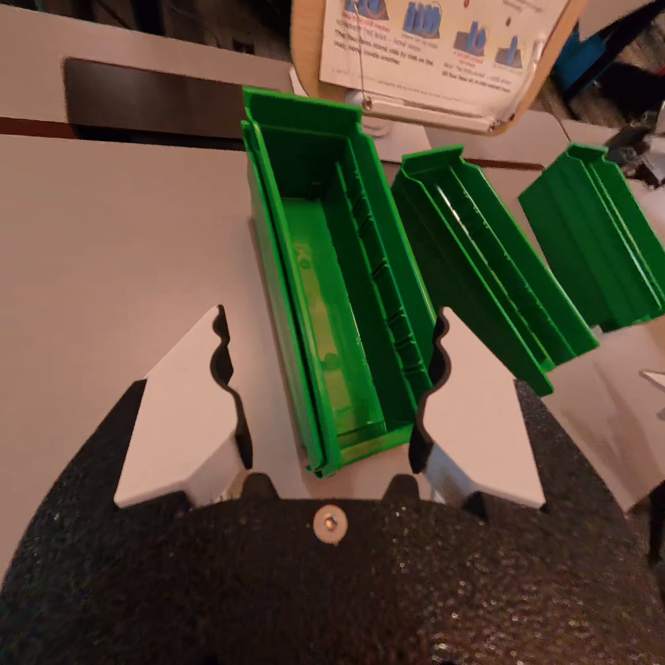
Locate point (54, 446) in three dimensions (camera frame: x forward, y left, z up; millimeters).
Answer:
(214, 213, -87)

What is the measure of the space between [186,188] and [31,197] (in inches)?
5.20

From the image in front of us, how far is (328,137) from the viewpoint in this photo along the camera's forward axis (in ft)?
0.861

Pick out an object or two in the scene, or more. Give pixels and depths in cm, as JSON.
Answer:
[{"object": "single green bin", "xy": [468, 269], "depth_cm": 28.4}, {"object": "grey table", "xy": [108, 251], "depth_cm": 26.7}, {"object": "dark panel", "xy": [144, 97], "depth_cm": 32.9}]

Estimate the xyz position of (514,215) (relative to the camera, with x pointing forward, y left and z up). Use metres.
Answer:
(0.503, -0.328, 0.211)

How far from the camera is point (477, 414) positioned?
7.6 centimetres

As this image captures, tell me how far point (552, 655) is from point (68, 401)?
12.07 inches

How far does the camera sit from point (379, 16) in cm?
25.9

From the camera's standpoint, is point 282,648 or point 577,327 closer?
point 282,648

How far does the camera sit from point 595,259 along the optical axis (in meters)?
0.426

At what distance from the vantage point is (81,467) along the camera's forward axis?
62 millimetres

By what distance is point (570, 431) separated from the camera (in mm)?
391

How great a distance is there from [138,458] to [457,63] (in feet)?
1.465

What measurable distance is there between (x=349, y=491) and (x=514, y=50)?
0.523 meters

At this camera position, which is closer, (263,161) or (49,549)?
(49,549)

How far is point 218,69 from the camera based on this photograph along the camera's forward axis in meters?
0.378

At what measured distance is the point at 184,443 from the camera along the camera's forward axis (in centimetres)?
6.8

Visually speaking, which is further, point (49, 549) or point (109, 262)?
point (109, 262)
